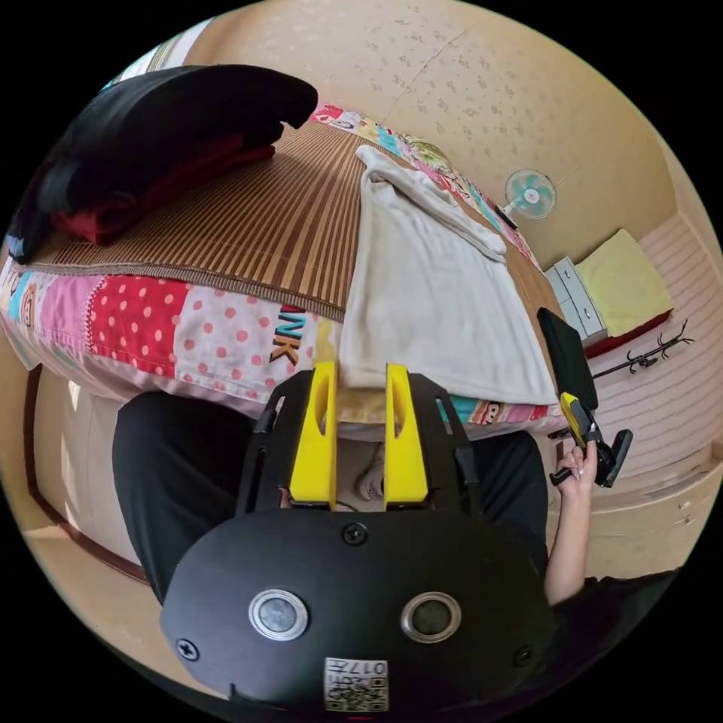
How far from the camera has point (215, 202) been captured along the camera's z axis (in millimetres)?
199

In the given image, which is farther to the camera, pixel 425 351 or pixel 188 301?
pixel 425 351

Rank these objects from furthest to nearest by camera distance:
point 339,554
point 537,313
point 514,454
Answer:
point 537,313, point 514,454, point 339,554

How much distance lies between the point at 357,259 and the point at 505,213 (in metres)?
1.97

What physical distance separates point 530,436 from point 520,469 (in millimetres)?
156

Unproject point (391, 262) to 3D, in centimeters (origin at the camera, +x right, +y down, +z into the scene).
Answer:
(4.0, -15.4, 28.9)

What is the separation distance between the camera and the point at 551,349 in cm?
62.3

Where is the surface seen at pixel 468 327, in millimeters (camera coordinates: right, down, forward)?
(174, -66, 324)

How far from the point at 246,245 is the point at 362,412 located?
0.24m

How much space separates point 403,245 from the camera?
318mm

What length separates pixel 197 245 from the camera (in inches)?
6.69

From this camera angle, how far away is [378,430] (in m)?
0.27

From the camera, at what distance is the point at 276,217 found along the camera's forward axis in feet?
0.77

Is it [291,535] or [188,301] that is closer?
[291,535]

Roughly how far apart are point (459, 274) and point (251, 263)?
1.184ft

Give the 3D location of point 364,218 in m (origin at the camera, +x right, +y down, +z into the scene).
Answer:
(0.002, -0.238, 0.292)

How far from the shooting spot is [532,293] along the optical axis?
2.472 ft

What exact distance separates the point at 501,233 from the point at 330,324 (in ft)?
4.33

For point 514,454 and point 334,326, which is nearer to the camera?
point 334,326

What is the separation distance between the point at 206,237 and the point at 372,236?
0.23m

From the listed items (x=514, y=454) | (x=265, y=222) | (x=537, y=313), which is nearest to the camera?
(x=265, y=222)

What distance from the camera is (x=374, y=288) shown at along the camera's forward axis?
0.845 ft

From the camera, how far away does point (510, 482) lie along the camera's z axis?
0.44 m
